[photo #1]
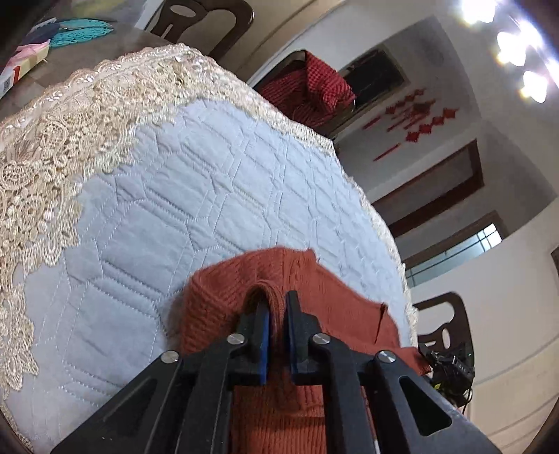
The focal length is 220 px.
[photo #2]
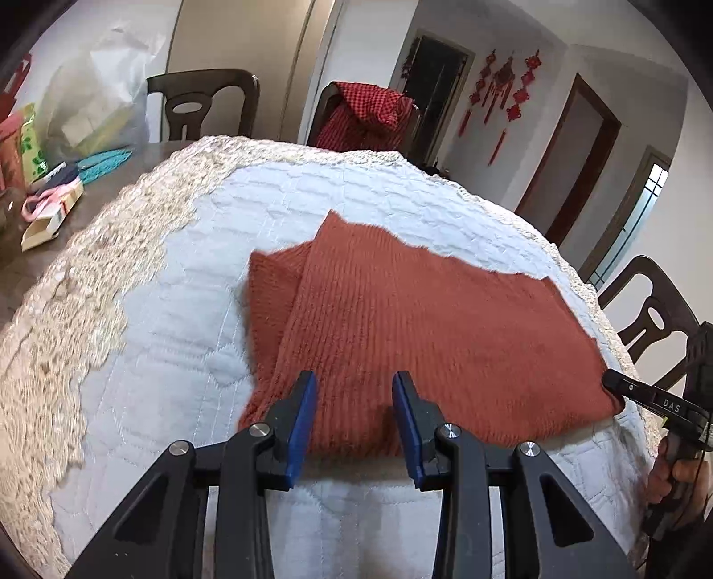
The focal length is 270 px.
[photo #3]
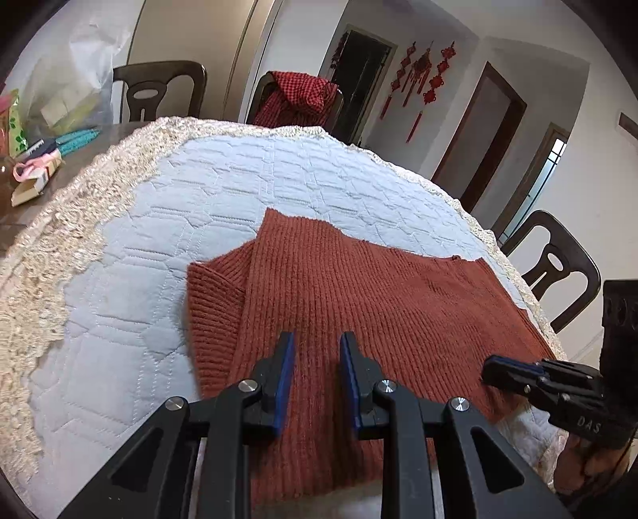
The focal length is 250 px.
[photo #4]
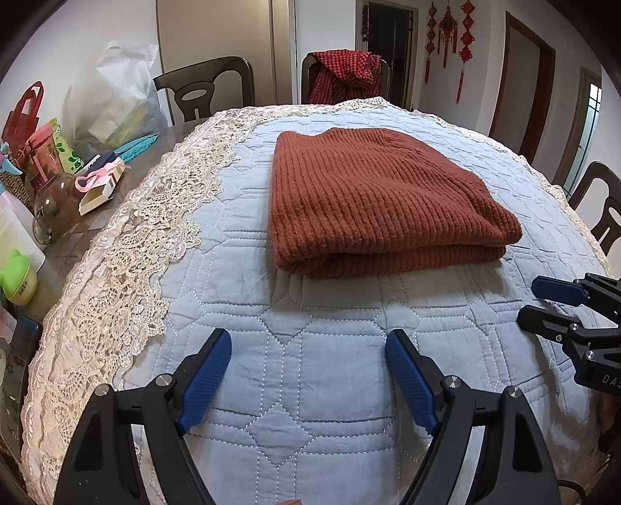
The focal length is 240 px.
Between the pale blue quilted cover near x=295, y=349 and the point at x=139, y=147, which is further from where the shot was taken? Probably the point at x=139, y=147.
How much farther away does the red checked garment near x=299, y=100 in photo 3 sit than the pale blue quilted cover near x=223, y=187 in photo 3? It's 55.4 centimetres deeper.
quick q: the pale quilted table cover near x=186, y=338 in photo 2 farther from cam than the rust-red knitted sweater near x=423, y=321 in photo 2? No.
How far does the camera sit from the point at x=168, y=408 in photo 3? 6.2 centimetres.
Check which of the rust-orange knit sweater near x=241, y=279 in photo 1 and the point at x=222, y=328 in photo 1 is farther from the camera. Farther: the rust-orange knit sweater near x=241, y=279 in photo 1
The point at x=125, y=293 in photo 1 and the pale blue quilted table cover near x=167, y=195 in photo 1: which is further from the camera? The pale blue quilted table cover near x=167, y=195 in photo 1, I'd say.
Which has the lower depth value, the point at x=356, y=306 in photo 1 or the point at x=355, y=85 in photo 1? The closer one is the point at x=356, y=306 in photo 1.
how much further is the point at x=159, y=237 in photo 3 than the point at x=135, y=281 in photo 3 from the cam About 3.5 centimetres further away.
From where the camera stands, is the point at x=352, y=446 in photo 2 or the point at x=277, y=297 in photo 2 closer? The point at x=352, y=446 in photo 2 is nearer the lens.
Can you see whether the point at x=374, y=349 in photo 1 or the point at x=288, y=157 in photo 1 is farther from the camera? The point at x=288, y=157 in photo 1 is further.
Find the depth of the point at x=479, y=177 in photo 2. 234.9 centimetres from the camera.
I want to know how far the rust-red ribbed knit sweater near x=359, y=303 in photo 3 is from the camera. About 16.3 centimetres from the camera.
